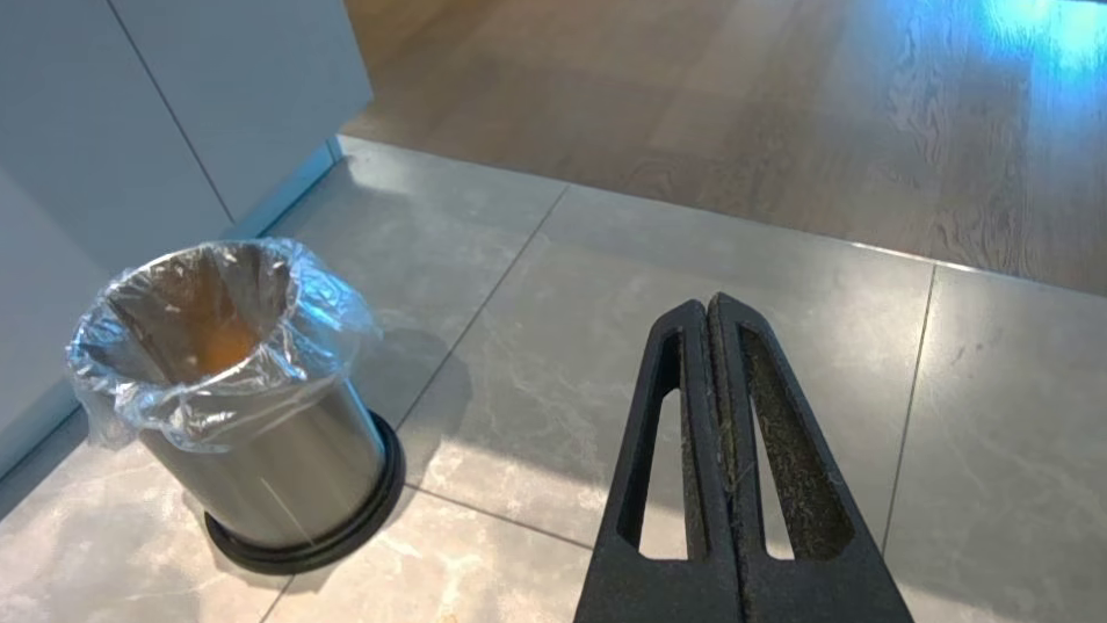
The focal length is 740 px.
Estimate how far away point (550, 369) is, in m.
0.960
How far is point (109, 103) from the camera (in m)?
0.820
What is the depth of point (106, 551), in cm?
82.4
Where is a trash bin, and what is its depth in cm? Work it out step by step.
Pixel: (219, 337)
Endpoints: (123, 275), (390, 511)
Size in the image = sqrt((390 - 123)**2 + (511 - 275)**2) = 356 px
Actual size ~ 35.3 cm
Depth = focal length * actual size / size in the image = 740 * 35.3 / 356 = 73.4 cm
